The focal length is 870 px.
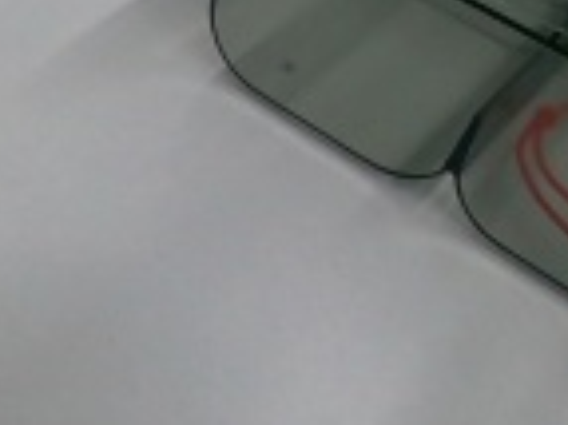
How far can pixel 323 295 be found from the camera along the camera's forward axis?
0.534 ft

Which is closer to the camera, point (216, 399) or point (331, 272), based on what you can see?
point (216, 399)

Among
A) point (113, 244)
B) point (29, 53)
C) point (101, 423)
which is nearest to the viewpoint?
point (101, 423)

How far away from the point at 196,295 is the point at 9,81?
67 millimetres

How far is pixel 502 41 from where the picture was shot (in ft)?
0.485

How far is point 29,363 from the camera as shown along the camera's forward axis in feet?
0.465

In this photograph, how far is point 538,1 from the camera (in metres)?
0.147

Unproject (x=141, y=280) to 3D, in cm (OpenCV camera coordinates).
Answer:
(-2.7, 1.3, 15.7)

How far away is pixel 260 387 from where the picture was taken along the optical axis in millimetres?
148

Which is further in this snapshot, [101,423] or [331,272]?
[331,272]

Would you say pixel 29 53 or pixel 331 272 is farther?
pixel 29 53

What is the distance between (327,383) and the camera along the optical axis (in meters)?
0.151

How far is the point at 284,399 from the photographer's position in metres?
0.147

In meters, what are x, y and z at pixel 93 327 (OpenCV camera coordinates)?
(-0.034, 0.020, 0.148)

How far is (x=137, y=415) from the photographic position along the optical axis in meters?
0.140

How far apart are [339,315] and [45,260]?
0.055 m

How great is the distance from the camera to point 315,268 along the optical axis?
0.167m

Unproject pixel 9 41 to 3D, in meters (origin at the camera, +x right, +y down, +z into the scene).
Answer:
(-0.062, -0.038, 0.191)

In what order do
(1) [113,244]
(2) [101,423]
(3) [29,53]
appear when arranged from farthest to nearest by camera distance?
(3) [29,53] → (1) [113,244] → (2) [101,423]

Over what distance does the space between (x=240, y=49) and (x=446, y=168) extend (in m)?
0.049

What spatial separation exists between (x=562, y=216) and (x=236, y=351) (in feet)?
0.207

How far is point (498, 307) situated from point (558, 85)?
0.045 metres
